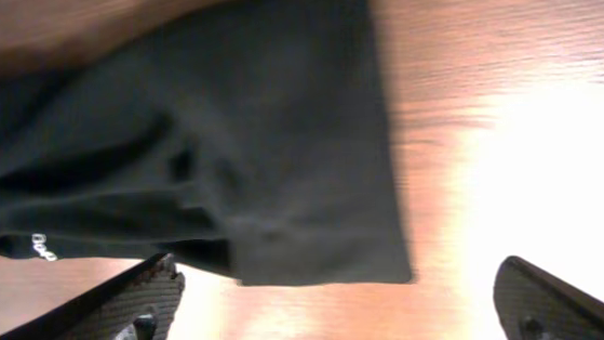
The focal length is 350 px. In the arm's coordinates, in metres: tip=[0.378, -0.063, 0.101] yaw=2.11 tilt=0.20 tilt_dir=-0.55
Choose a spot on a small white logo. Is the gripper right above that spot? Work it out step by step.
Small white logo: at (39, 238)
Spot straight below the gripper: (373, 110)
Gap right in the picture ≈ -0.263 m
Gap up in the picture ≈ -0.129 m
Picture right, in the arm's axes = (cos(yaw), sin(yaw)) = (cos(2.11), sin(2.11)) = (-0.513, 0.858)
Picture up, in the arm's axes = (-sin(yaw), cos(yaw)) = (-0.858, -0.513)
Move = gap right × picture right + gap up × picture up = -0.263 × (-0.513, 0.858) + (-0.129) × (-0.858, -0.513) = (0.246, -0.159) m
Goal = tip + move = (0.378, -0.063) + (0.246, -0.159) = (0.624, -0.222) m
Distance to move = √(0.246² + (-0.159)²) = 0.293 m
Lined up (within 0.02 m)? 0.293 ≥ 0.02, so no
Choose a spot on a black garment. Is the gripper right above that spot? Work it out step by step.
Black garment: at (195, 149)
Spot straight below the gripper: (373, 110)
Gap right in the picture ≈ -0.106 m
Gap up in the picture ≈ -0.032 m
Picture right, in the arm's axes = (cos(yaw), sin(yaw)) = (cos(2.11), sin(2.11)) = (-0.513, 0.858)
Picture up, in the arm's axes = (-sin(yaw), cos(yaw)) = (-0.858, -0.513)
Move = gap right × picture right + gap up × picture up = -0.106 × (-0.513, 0.858) + (-0.032) × (-0.858, -0.513) = (0.082, -0.075) m
Goal = tip + move = (0.378, -0.063) + (0.082, -0.075) = (0.460, -0.138) m
Distance to move = √(0.082² + (-0.075)²) = 0.111 m
Lined up (within 0.02 m)? 0.111 ≥ 0.02, so no
